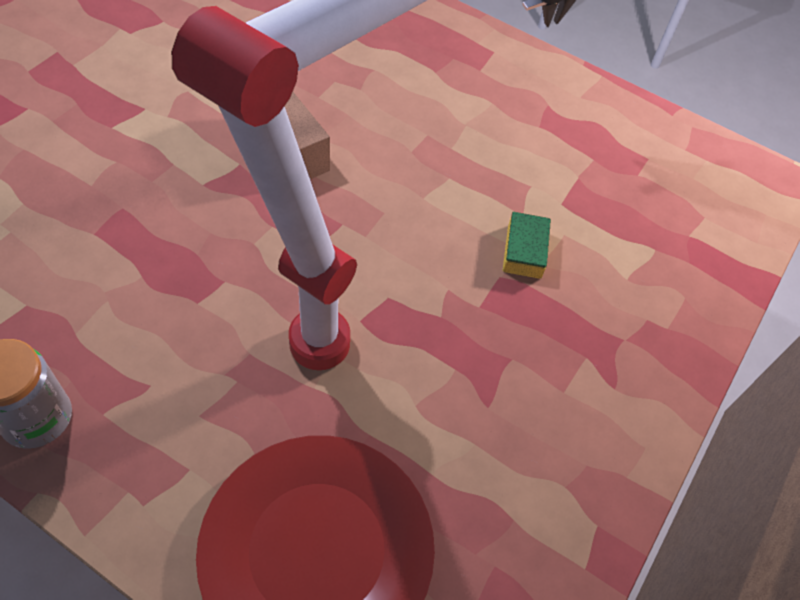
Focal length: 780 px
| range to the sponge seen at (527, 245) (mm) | 1096 |
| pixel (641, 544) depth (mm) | 912 |
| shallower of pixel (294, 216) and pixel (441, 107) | pixel (294, 216) |
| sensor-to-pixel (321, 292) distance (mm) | 847 |
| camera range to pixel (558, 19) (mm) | 1076 |
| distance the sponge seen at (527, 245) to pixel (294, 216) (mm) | 467 |
